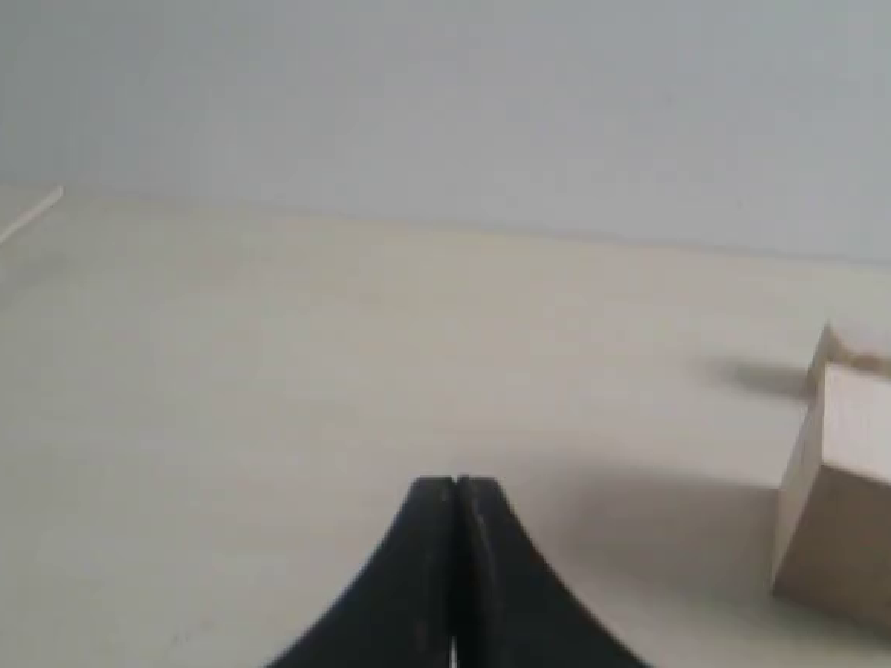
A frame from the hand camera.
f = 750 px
Q1. If the tiny cube near [855, 353] were knocked straight sideways toward the farther of the photo's left and right edges, which edge would it head for, right or left?
A1. left

Q2. Which side of the large cube near [870, 505] would you tap to send it toward the middle of the picture, right or left?
A2. right

Q3. Which half of the photo should I crop off to keep the large cube near [870, 505], left or right?
A3. left

Q4. With two side-by-side cameras at this spot, which would have the smaller pixel offset between views: the large cube near [870, 505] or the tiny cube near [855, 353]?
A4. the tiny cube

